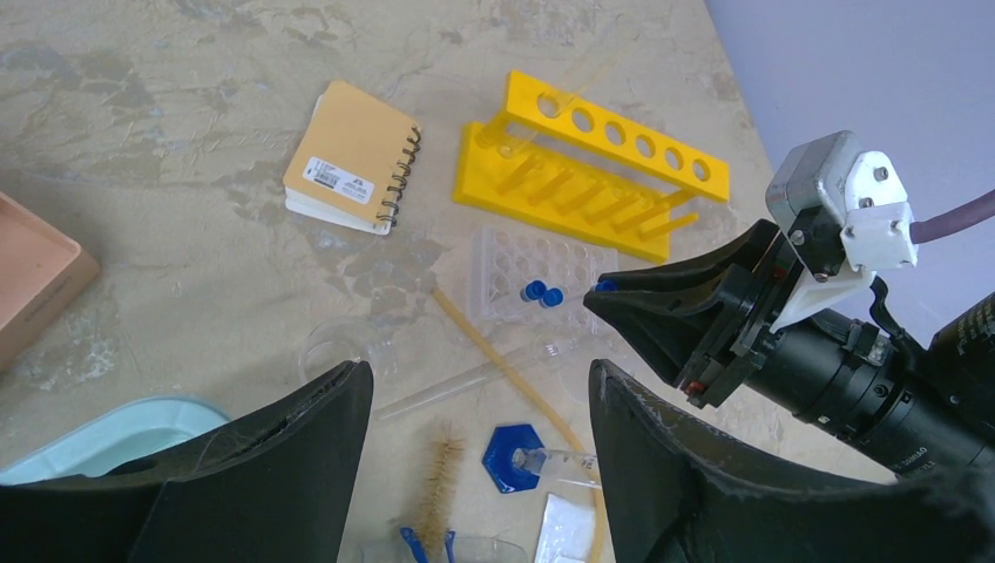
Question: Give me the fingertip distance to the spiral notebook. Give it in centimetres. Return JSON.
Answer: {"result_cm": 29.5}

